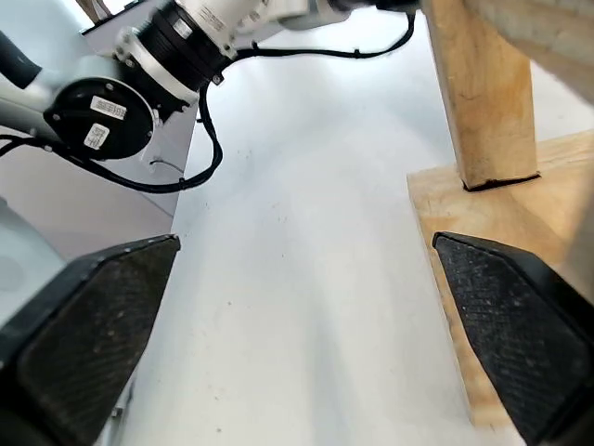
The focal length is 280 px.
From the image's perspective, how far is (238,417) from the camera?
0.537 feet

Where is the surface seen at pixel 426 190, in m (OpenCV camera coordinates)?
(0.088, -0.030, 0.199)

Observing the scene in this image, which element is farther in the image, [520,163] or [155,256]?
[520,163]

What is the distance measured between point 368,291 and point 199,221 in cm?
21.2

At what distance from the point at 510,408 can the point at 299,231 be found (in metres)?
0.19

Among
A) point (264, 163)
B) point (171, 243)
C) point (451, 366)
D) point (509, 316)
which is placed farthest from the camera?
point (264, 163)

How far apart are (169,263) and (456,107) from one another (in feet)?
0.53

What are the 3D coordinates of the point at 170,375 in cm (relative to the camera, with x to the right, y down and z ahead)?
(-9.3, 10.1, 19.9)

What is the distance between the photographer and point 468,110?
0.15 metres

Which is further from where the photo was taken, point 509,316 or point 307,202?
point 307,202

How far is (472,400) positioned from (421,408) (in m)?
0.02

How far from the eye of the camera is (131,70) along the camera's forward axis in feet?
0.73

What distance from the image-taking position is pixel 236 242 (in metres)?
0.27

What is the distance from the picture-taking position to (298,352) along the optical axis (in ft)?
0.57

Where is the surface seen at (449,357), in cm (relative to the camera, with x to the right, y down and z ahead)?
(7.5, 6.3, 14.3)

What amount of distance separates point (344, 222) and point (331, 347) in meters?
0.10

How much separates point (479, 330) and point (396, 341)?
88 millimetres

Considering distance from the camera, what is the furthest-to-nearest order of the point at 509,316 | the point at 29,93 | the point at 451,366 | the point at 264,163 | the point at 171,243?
the point at 264,163, the point at 29,93, the point at 451,366, the point at 171,243, the point at 509,316

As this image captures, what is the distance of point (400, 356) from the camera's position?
15.1 cm

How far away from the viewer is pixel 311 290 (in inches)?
7.86

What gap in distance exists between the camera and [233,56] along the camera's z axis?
0.24 meters

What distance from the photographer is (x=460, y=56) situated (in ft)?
0.45
